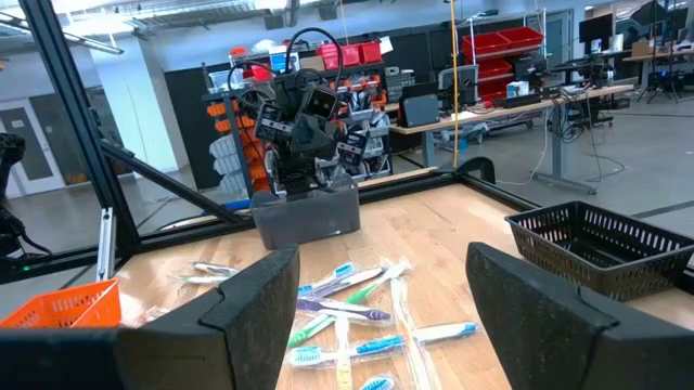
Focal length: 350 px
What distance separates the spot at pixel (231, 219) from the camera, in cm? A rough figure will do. I'd say 74 cm.
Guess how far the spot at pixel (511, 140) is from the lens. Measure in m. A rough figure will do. That's 4.84 m.
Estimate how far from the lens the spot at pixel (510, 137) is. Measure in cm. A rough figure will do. Close to 506 cm.
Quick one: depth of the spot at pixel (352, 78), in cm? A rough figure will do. About 233 cm from the camera.
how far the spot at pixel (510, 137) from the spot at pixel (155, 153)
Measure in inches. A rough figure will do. approx 203 in
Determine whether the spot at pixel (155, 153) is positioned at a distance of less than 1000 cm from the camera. yes
